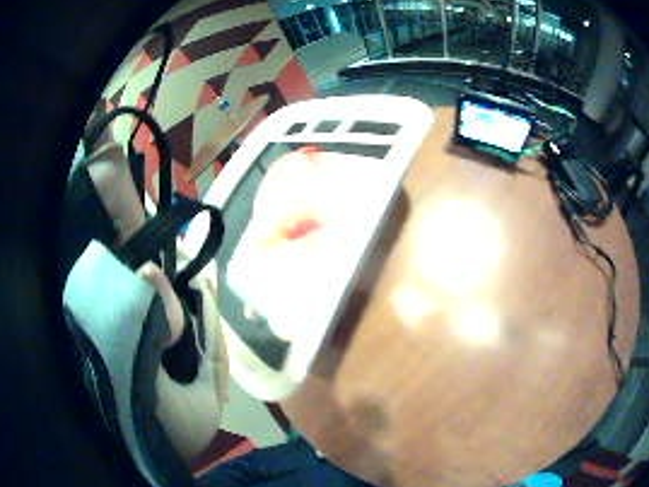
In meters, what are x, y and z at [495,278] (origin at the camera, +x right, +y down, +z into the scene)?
(0.228, 0.050, 0.194)

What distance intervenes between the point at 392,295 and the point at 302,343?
150 mm

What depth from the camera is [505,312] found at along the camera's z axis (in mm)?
170

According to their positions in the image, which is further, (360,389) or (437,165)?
(437,165)

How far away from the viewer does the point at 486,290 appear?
0.196 meters

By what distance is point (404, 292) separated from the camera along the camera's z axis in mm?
255

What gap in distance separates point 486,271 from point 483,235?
0.059m

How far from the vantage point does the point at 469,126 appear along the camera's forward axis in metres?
0.250

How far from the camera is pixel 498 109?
0.578ft

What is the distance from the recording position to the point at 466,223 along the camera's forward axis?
0.247 metres

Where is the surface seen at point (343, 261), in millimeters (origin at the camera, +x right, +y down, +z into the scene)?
(17, 17, 180)

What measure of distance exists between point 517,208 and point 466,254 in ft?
0.434

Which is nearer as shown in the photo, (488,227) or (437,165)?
(488,227)

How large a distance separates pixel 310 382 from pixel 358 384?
81mm

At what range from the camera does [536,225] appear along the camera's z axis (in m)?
0.180

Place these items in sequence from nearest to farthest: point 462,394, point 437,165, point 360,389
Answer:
point 462,394, point 360,389, point 437,165

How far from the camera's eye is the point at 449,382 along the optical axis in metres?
0.173

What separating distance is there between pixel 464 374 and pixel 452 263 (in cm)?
15.8

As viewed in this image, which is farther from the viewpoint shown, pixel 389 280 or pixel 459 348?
pixel 389 280

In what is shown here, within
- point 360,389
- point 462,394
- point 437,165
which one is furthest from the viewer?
point 437,165

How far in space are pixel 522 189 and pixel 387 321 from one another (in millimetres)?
331

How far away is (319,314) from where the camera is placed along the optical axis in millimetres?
176

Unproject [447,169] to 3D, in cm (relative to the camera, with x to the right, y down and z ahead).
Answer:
(22.3, -14.1, 30.1)
